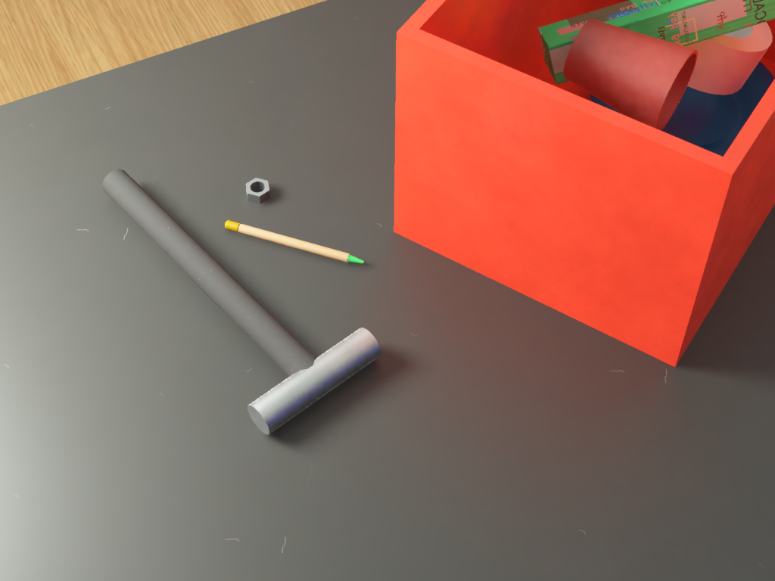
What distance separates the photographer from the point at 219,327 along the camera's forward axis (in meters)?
1.08

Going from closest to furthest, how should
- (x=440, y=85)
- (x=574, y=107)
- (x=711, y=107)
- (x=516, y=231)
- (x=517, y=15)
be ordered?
1. (x=574, y=107)
2. (x=440, y=85)
3. (x=516, y=231)
4. (x=517, y=15)
5. (x=711, y=107)

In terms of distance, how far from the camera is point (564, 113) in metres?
0.94

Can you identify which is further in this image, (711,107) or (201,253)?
(711,107)

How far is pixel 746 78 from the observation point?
1201 mm

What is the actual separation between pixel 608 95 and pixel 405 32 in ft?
0.61

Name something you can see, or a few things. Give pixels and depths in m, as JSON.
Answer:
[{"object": "cup", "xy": [630, 71], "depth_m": 1.044}, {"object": "pen", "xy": [292, 242], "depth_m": 1.130}]

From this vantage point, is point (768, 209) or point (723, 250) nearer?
point (723, 250)

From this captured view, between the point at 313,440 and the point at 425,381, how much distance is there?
3.97 inches

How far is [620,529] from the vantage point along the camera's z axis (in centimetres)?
97.4

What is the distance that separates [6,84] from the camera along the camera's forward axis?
2610 millimetres

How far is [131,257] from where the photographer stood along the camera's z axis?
1129mm

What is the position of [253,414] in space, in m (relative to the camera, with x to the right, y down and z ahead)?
(-0.100, 0.093, 1.017)

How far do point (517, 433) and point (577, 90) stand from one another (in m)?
0.38

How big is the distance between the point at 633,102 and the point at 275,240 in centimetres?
31.3

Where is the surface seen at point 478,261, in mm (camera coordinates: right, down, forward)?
(75, -24, 1110)

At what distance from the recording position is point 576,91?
124.9 centimetres

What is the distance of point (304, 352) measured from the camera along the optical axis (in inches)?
40.93
